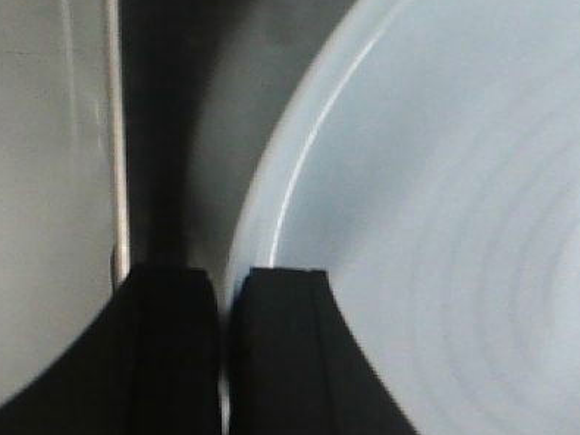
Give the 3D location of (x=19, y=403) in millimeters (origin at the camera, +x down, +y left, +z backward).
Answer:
(19, 28, -75)

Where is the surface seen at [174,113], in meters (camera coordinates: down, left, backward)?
(-0.017, 0.019, -0.120)

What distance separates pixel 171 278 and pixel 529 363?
0.276 feet

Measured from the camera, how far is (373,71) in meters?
0.12

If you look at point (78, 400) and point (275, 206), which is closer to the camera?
point (78, 400)

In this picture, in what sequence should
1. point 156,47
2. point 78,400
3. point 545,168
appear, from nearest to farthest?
point 78,400
point 156,47
point 545,168

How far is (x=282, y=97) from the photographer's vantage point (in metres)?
0.13

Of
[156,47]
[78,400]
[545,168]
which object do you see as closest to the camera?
[78,400]

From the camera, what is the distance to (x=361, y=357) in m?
0.09

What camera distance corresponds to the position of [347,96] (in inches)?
4.89

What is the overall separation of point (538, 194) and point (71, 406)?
10.4 centimetres

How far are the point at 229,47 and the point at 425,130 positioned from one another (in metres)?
0.04

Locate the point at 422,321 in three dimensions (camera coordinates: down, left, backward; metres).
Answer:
(0.020, -0.025, -0.145)

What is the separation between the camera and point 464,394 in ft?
0.50

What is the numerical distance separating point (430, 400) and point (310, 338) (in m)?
0.06

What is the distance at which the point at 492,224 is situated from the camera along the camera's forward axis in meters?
0.15

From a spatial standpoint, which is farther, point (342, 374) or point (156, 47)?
point (156, 47)

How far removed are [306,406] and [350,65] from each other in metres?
0.06

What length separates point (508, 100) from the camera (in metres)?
0.14

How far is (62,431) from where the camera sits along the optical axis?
0.07 metres

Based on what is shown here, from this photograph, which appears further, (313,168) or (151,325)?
(313,168)

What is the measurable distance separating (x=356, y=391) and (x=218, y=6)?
66 mm

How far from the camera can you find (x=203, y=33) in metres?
0.12
